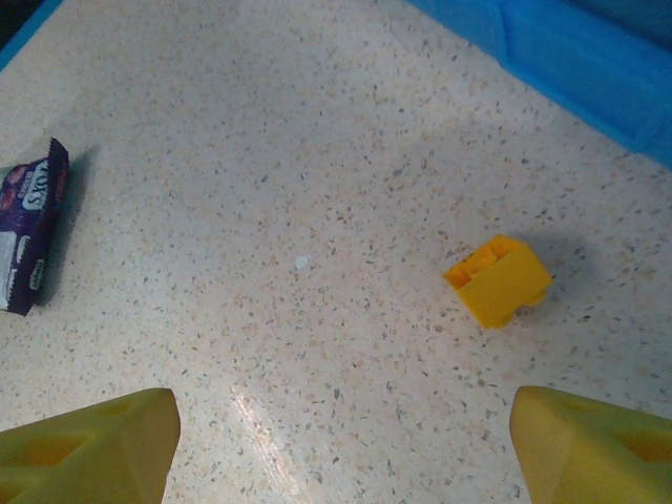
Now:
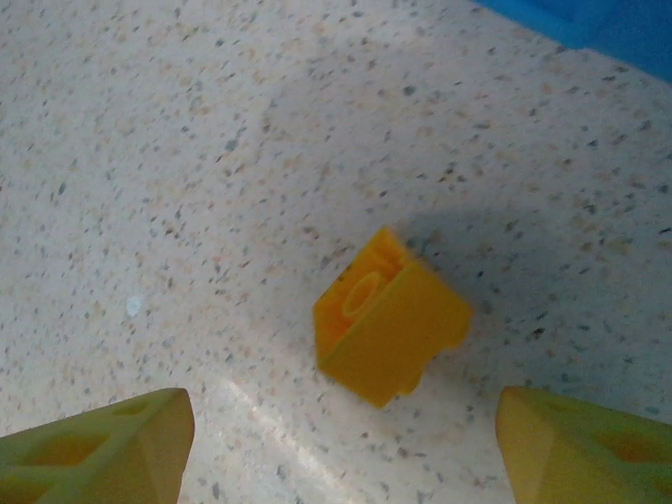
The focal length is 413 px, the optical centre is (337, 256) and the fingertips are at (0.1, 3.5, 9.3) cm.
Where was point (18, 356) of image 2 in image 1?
[201, 283]
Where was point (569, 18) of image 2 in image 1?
[633, 135]
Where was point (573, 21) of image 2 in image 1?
[635, 137]
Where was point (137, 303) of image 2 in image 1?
[304, 261]
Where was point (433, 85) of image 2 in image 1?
[541, 161]
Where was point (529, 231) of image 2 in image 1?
[590, 256]
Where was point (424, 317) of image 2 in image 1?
[523, 278]
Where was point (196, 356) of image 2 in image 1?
[342, 301]
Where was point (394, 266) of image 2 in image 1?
[505, 252]
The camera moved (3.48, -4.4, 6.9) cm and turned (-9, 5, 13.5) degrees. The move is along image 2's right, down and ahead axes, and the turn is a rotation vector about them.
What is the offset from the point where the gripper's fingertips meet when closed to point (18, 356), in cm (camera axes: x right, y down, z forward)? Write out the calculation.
Match in image 1: (201, 283)
Lens distortion: small
Corrected for the turn = (201, 283) rotated by (9, -5, -13.5) degrees = (163, 255)
Shift in x = 163 - 18 = 145 px
Pixels from centre = 163 - 337 = -174 px
Depth = (focal length * move right - pixels from centre * move ahead) / shift = (413 * 3.48 - (-174) * 6.9) / 145 = (1437.24 - (-1200.6)) / 145 = 2637.84 / 145 = 18.2 cm
Right of the camera ≈ -14.3 cm
Down from the camera ≈ 4.5 cm
Offset = (right, down, depth) - fingertips = (-14.3, 4.5, 18.2) - (0.1, 3.5, 9.3) = (-14.4, 1.0, 8.9) cm
Between the fingers? no
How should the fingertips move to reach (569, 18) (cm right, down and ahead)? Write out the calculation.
Match in image 1: (633, 135)
Lens distortion: small, but the shift is too small to rely on once the turn is undone
Estimated depth ≈ 7.9 cm
Right of the camera = (x - centre x) * depth / focal length = (569 - 337) * 7.9 / 413 = 4.4 cm
Down from the camera = (y - centre y) * depth / focal length = (18 - 256) * 7.9 / 413 = -4.6 cm
Offset = (right, down, depth) - fingertips = (4.4, -4.6, 7.9) - (0.1, 3.5, 9.3) = (4.3, -8.1, -1.4) cm
Between the fingers? no
